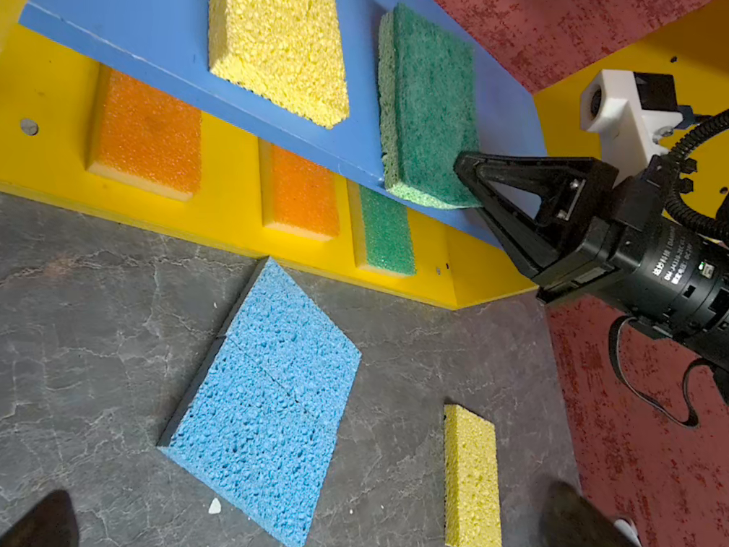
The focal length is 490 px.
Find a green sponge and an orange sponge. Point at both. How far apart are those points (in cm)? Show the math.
Green sponge: at (423, 56), depth ~ 31.9 cm
Orange sponge: at (143, 149), depth ~ 31.2 cm
Offset across the image ~ 19.0 cm
Depth offset = 31.9 - 31.2 = 0.7 cm
Total distance = sqrt(offset across the image**2 + depth offset**2) = sqrt(19.0**2 + 0.7**2) = 19.0 cm
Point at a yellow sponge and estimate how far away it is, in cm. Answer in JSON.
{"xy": [273, 16], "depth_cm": 23.2}
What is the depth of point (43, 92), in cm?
29.7
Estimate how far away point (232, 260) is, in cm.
37.7
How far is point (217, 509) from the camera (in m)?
0.31
